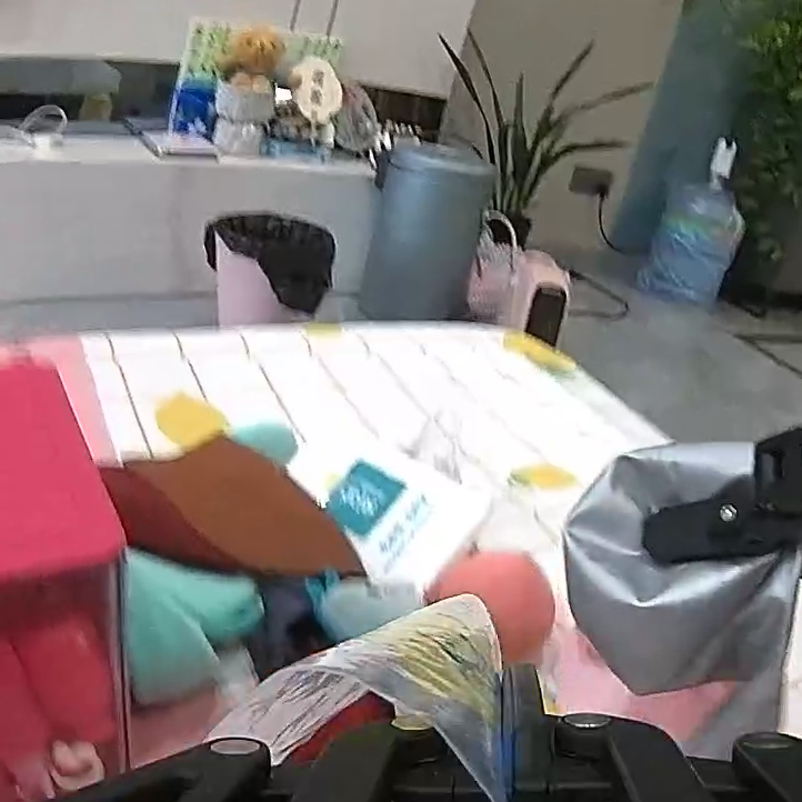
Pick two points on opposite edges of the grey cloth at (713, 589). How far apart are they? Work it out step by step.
Actual size: about 7.1 cm
Edge pixels: (591, 642), (797, 553)
Size in pixels = sqrt((797 - 591)^2 + (642 - 553)^2) = 224 px
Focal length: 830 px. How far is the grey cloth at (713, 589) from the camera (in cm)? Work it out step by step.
Depth = focal length * actual size / size in pixels = 830 * 7.1 / 224 = 26.3 cm
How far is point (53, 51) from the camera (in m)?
1.40
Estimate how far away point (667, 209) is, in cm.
260.6
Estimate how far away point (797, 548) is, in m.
0.24
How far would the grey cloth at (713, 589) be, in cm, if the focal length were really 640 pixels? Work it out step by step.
Depth = focal length * actual size / size in pixels = 640 * 7.1 / 224 = 20.3 cm
